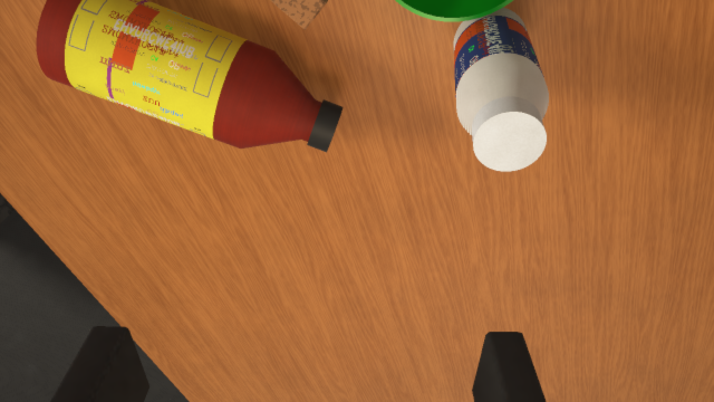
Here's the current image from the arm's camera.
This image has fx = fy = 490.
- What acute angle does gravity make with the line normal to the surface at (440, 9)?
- Approximately 82°.
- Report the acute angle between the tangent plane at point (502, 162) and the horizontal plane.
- Approximately 0°.
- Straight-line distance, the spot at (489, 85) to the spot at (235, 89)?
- Approximately 13.5 centimetres.
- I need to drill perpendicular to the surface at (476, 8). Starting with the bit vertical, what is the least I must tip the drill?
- Approximately 83°.
